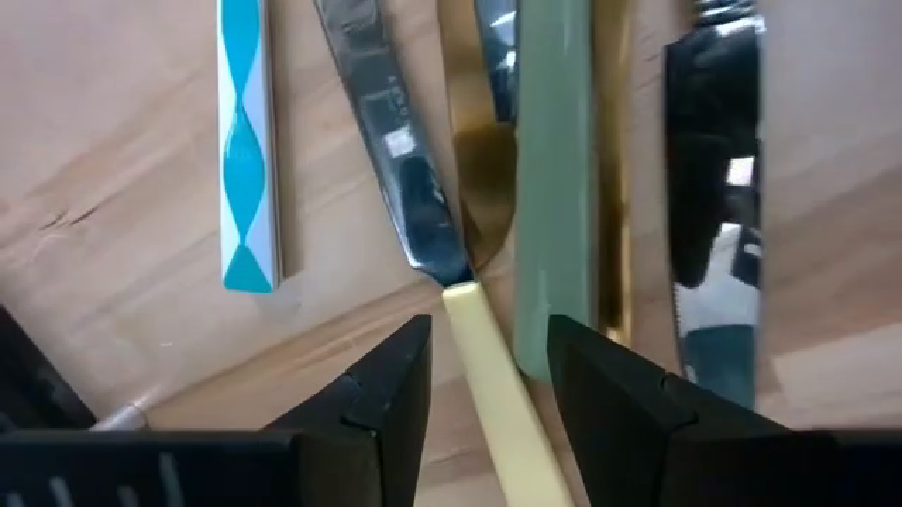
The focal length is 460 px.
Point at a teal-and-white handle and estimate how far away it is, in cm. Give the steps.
Location: (248, 141)
Edges: (219, 147), (273, 145)
Span in the image = √((273 - 219)² + (147 - 145)²) = 54 px
Actual span ≈ 1.3 cm
Distance from the camera = focal length · actual span / span in the image = 460 · 1.3 / 54 = 11.1 cm
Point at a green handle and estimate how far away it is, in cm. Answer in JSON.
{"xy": [548, 183], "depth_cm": 10.4}
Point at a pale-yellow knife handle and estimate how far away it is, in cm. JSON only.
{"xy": [485, 387], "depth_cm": 12.1}
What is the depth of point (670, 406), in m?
0.064
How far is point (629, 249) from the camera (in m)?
0.109
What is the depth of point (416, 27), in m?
0.102
